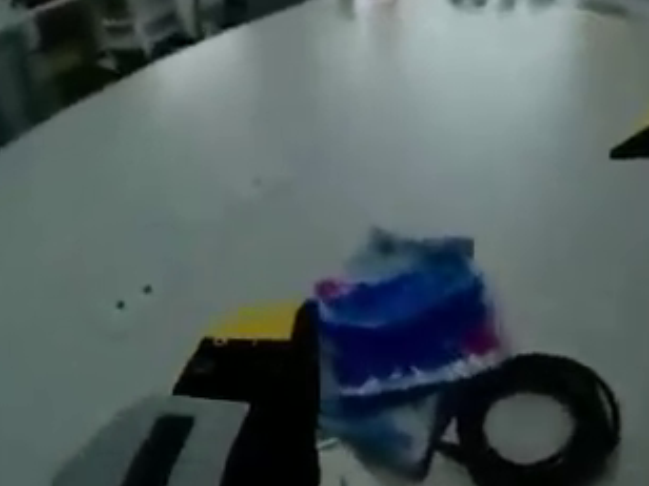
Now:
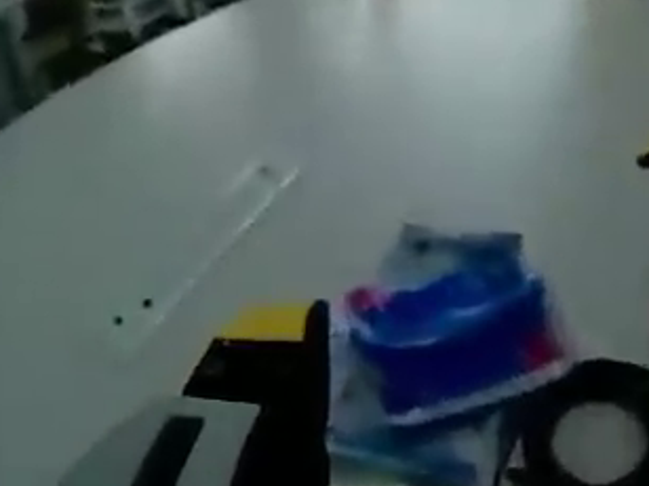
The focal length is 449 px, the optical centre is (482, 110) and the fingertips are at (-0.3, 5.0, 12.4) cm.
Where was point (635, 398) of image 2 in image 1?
[569, 390]
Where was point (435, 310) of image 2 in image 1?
[389, 300]
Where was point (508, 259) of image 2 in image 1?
[460, 261]
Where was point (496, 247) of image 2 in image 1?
[450, 250]
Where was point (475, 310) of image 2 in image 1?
[423, 302]
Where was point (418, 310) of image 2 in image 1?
[375, 299]
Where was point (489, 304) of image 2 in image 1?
[436, 297]
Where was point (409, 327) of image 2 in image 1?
[366, 312]
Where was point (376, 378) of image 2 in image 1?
[332, 353]
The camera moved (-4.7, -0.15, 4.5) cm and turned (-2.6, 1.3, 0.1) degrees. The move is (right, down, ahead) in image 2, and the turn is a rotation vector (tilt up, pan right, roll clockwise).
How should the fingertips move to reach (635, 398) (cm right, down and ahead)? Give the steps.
Match in image 1: (569, 390)
Lens distortion: too large to triangulate
Depth ≈ 23.9 cm
Right of the camera ≈ 10.1 cm
Down from the camera ≈ 19.0 cm
From the fingertips = (right, down, depth) − fingertips = (10.1, 19.0, 23.9) − (-0.3, 5.0, 12.4) = (10.4, 14.0, 11.5) cm
Would closing now pinch that exact spot? no
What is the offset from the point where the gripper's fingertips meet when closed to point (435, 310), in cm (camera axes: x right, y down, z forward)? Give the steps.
Match in image 1: (389, 300)
Lens distortion: too large to triangulate
Depth ≈ 27.1 cm
Right of the camera ≈ -3.1 cm
Down from the camera ≈ 13.0 cm
From the fingertips = (right, down, depth) − fingertips = (-3.1, 13.0, 27.1) − (-0.3, 5.0, 12.4) = (-2.8, 8.0, 14.7) cm
Would closing now pinch that exact spot? no
